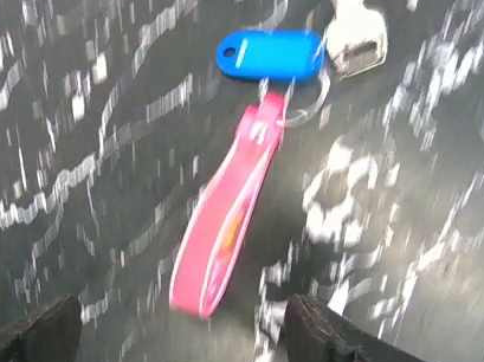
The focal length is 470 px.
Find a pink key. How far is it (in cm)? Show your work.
Location: (213, 239)
Edge pixels: (187, 311), (266, 94)
Apparent span = √((266 − 187)² + (311 − 94)²) = 231 px
True span ≈ 10.4 cm
Depth = focal length × true span / apparent span = 470 × 10.4 / 231 = 21.2 cm
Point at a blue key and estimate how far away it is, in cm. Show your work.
Location: (250, 56)
Edge pixels: (217, 54), (323, 56)
Apparent span = √((323 − 217)² + (56 − 54)²) = 106 px
True span ≈ 4.8 cm
Depth = focal length × true span / apparent span = 470 × 4.8 / 106 = 21.3 cm
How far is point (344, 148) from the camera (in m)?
0.206
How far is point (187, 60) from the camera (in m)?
0.220
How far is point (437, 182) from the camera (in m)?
0.198
